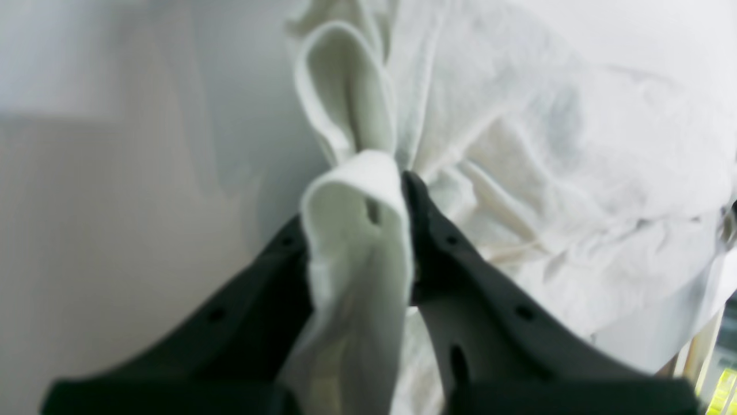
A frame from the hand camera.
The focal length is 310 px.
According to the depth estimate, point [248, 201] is 10.0 cm from the camera.
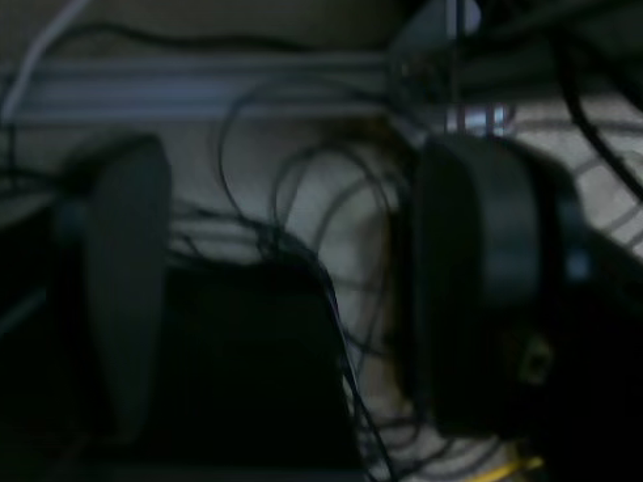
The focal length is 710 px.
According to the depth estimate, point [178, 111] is 71.5 cm from the camera.
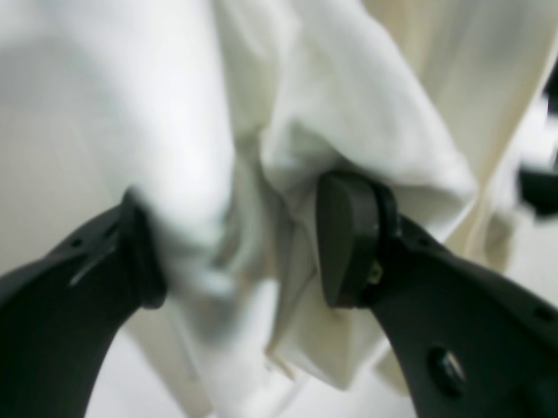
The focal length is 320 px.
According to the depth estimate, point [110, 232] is 8.1 cm from the camera.
